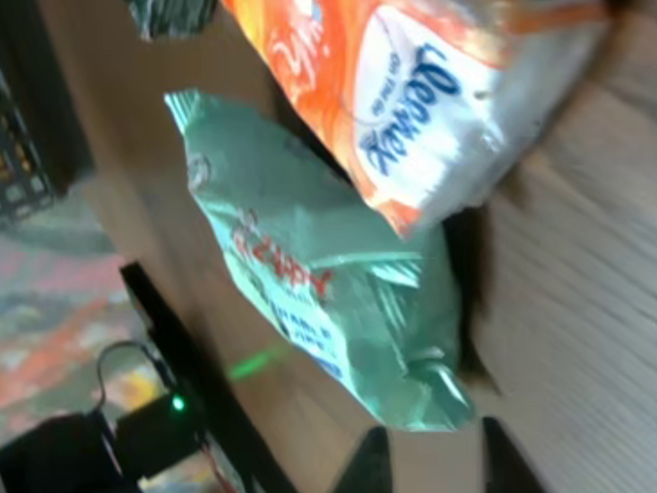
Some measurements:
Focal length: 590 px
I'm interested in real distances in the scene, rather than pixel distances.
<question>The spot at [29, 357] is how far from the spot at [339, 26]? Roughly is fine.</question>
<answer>1204 mm</answer>
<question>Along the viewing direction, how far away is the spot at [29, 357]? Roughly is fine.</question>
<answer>1151 mm</answer>
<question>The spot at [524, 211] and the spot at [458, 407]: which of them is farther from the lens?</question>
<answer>The spot at [458, 407]</answer>
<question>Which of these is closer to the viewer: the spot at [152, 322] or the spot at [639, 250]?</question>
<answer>The spot at [639, 250]</answer>
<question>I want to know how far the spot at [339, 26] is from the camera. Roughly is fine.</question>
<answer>101 mm</answer>
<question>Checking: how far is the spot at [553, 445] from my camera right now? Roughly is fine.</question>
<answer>144 mm</answer>
